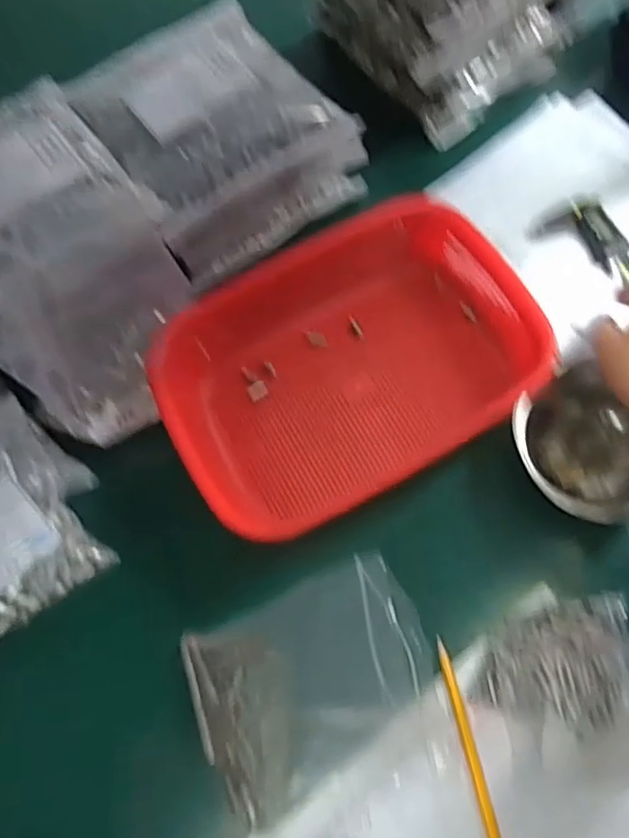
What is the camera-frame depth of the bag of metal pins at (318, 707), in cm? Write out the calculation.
Edges: (201, 744), (427, 638)
Real size across the view ≈ 18.6 cm
Size in the image = √((427 − 201)² + (744 − 638)²) = 250 px
Focal length ≈ 630 px
Depth = focal length × real size ÷ size in the image = 630 × 18.6 ÷ 250 = 46.9 cm
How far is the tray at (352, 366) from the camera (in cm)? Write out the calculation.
Edges: (181, 461), (512, 268)
Real size across the view ≈ 31.9 cm
Size in the image = √((512 − 181)² + (461 − 268)²) = 383 px
Depth = focal length × real size ÷ size in the image = 630 × 31.9 ÷ 383 = 52.5 cm
